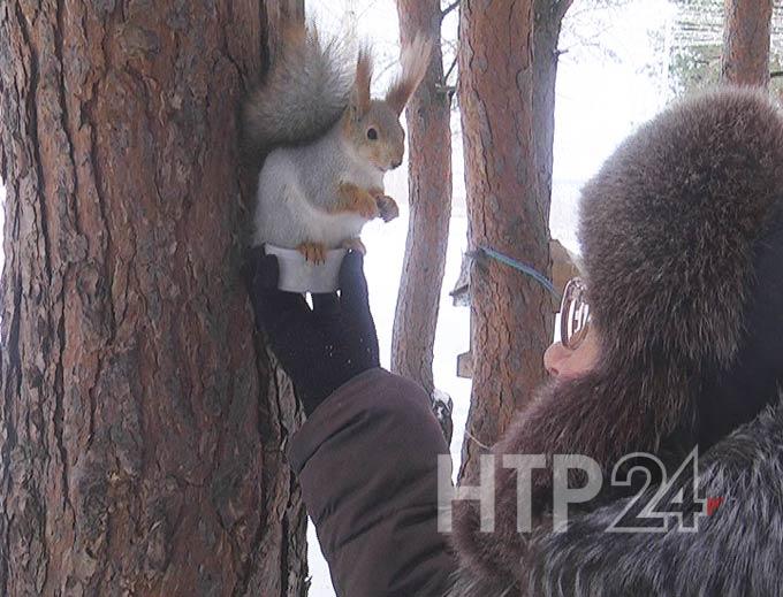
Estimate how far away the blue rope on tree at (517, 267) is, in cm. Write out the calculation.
Edge pixels: (477, 248), (561, 294)
Actual span ≈ 24.9 cm
Apparent span = √((561 − 477)² + (294 − 248)²) = 96 px
Focal length ≈ 810 px
Distance from the camera = focal length × actual span / apparent span = 810 × 24.9 / 96 = 210.1 cm
